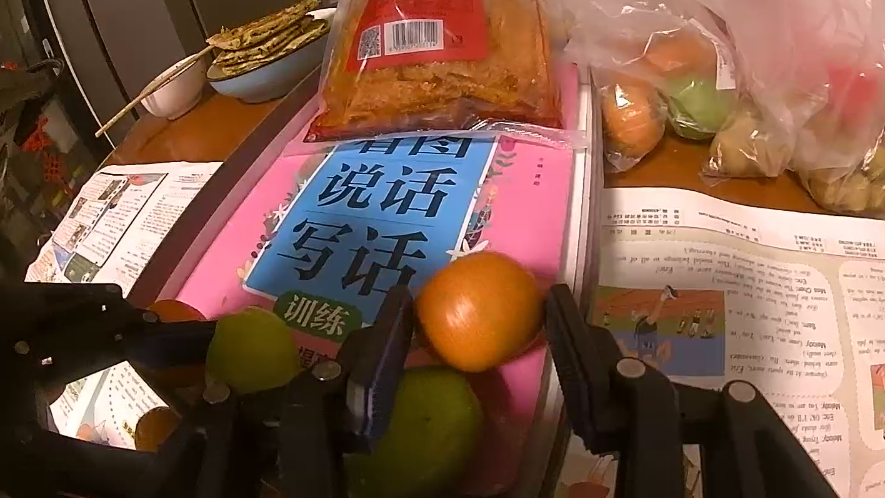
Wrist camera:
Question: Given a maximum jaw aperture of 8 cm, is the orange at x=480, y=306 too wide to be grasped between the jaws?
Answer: No

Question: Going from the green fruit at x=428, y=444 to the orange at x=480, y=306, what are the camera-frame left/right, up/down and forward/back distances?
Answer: 1.4 cm right, 3.5 cm up, 2.2 cm forward

